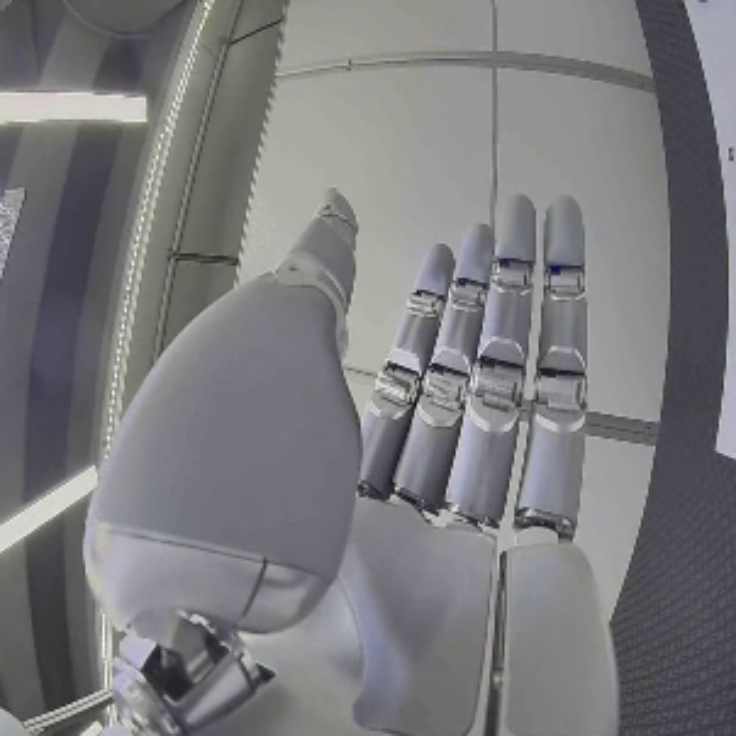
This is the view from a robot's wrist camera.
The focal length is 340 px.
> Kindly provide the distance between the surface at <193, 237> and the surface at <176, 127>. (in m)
0.59
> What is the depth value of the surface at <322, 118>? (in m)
1.03
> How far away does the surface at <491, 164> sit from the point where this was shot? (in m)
0.87
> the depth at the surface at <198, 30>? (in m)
1.43
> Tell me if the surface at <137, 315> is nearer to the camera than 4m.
Yes
